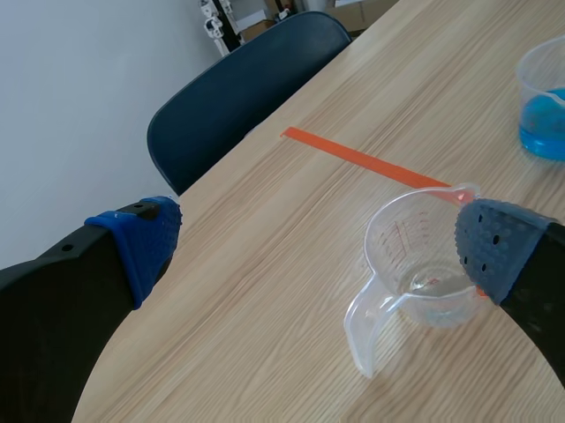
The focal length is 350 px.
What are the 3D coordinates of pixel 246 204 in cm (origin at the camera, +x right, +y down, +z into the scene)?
(-5.3, -1.7, 47.2)

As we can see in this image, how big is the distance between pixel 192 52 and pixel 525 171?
1.548 meters

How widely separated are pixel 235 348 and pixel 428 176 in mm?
277

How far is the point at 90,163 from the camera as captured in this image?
42.35 inches

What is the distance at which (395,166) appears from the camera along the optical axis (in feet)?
1.359

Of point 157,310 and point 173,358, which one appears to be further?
point 157,310

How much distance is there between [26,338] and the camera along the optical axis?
0.204 ft

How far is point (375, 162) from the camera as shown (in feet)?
1.409

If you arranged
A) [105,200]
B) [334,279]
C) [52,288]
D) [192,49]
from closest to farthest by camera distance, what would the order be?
[52,288] → [334,279] → [105,200] → [192,49]

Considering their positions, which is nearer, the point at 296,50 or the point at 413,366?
the point at 413,366

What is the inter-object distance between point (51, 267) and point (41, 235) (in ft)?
3.468

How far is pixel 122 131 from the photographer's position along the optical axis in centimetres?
118.8

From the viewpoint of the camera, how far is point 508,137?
1.242 feet

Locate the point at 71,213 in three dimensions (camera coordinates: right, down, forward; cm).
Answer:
(-62.5, -1.2, 100.7)

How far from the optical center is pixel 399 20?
63.1cm

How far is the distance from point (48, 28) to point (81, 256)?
4.080 feet

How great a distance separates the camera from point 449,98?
0.454m
